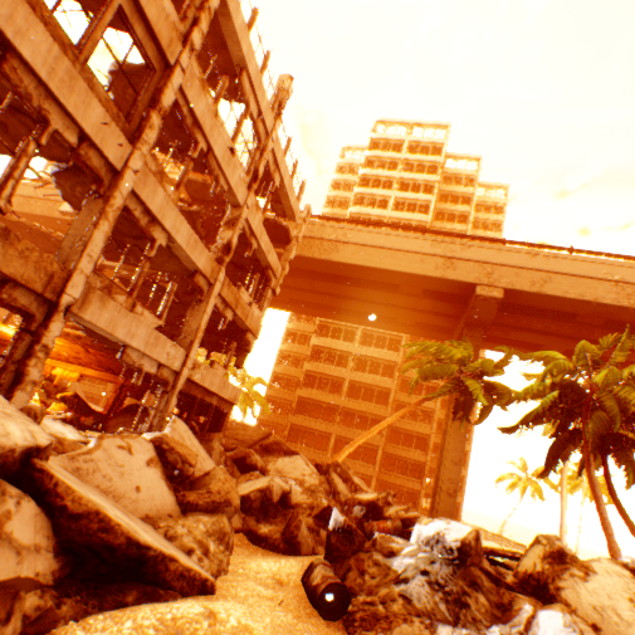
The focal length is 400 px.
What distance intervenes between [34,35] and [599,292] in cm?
2894

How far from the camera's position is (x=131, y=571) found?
411cm

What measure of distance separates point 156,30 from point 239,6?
413 centimetres

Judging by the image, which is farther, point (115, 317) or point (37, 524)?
point (115, 317)

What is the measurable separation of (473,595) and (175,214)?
10209mm

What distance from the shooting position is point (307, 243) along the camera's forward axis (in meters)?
29.7

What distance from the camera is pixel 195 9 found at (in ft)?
33.1

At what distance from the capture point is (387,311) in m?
34.6

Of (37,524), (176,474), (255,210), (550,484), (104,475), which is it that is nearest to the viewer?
(37,524)

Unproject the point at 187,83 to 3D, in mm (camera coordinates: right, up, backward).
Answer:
(-3166, 5681, -10095)

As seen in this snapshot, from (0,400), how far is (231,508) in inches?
182

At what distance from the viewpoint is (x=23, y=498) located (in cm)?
354

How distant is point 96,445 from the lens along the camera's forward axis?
662 cm

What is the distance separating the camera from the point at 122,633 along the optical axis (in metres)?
3.31

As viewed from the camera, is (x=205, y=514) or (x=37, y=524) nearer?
(x=37, y=524)

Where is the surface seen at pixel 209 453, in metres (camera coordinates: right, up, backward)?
(-3.09, -3.89, -11.22)

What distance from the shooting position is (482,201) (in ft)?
200

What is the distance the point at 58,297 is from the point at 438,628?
825cm

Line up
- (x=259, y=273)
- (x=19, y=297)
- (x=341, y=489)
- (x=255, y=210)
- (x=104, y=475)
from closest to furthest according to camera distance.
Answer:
(x=104, y=475)
(x=19, y=297)
(x=341, y=489)
(x=255, y=210)
(x=259, y=273)

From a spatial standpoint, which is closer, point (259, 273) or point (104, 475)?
point (104, 475)

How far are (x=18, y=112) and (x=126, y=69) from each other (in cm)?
334

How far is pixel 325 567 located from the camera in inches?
242

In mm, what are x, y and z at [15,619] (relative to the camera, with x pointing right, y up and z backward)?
(-2372, -2374, -2986)
